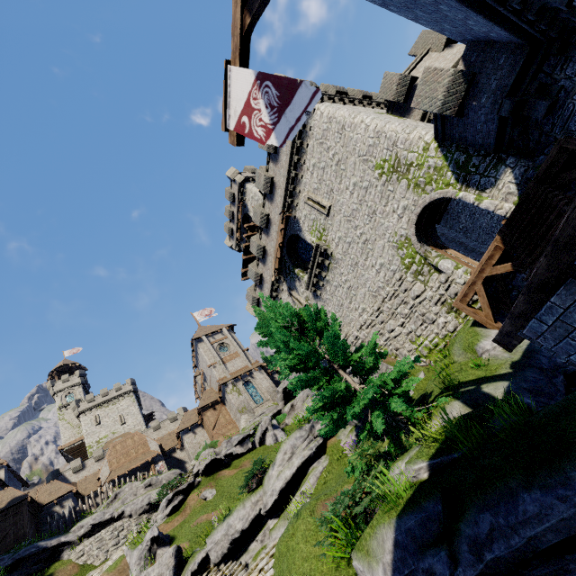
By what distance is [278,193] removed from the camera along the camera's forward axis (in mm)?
22266

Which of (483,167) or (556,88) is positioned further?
(483,167)

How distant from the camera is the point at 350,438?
12.8m

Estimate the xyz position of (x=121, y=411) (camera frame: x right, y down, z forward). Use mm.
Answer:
(-33945, 25298, 58875)

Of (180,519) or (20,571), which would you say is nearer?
(180,519)

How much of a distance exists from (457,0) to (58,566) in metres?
36.4

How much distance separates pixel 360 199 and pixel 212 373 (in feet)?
106

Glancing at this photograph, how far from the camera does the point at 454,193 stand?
41.9ft

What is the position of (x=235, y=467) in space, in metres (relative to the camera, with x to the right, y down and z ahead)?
(-4.19, 14.30, 22.94)

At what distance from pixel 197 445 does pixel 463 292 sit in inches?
1493

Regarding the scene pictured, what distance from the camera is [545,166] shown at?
8.25 metres

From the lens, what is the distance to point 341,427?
10.5 meters

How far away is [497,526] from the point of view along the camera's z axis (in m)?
3.69

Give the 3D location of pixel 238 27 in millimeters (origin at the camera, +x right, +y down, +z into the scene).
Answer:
(-952, -4965, 5488)

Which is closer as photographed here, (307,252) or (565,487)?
(565,487)

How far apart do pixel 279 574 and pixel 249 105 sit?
11.7 m

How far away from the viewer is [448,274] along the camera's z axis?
13.8 meters

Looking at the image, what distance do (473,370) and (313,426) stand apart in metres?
7.78

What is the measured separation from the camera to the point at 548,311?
3.54 metres

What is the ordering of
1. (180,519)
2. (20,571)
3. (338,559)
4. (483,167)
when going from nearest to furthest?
(338,559), (483,167), (180,519), (20,571)

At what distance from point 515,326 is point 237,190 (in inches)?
1447

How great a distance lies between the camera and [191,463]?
35219 mm

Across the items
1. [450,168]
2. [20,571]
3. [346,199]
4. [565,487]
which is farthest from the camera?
[20,571]
